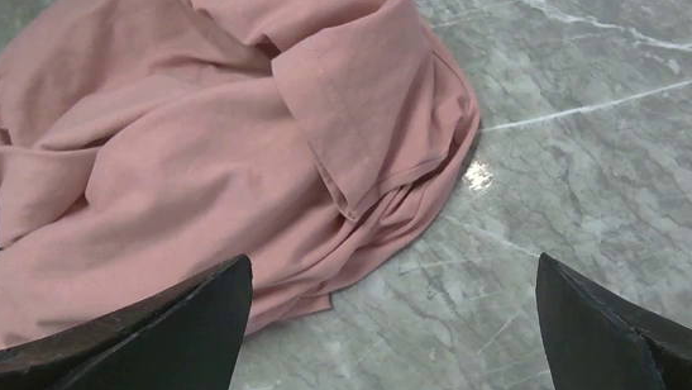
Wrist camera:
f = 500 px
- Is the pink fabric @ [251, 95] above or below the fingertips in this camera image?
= above
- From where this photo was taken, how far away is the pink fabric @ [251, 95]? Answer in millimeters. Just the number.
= 251
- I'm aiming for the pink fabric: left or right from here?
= left
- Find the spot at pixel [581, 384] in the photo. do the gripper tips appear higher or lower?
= higher
